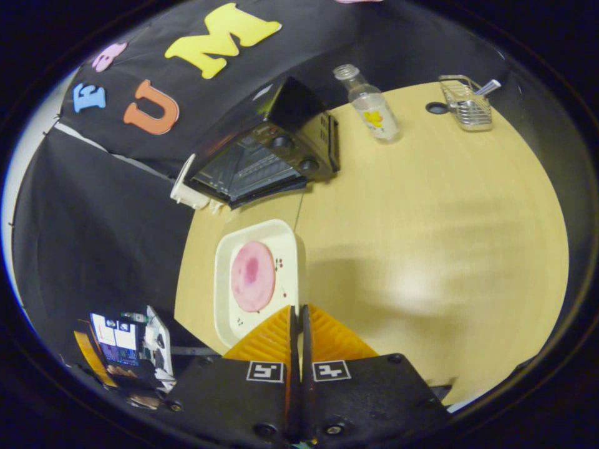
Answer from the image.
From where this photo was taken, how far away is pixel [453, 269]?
19.4 centimetres, roughly.
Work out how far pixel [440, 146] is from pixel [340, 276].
Estimated: 31.1 centimetres.
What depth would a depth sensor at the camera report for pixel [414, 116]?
Pixel [414, 116] sits about 30.8 centimetres away.
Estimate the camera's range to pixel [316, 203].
Estimated at 39.3 centimetres.
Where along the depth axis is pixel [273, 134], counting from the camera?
Maybe 25.9 centimetres.
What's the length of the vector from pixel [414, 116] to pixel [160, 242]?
Approximately 128.1 centimetres.
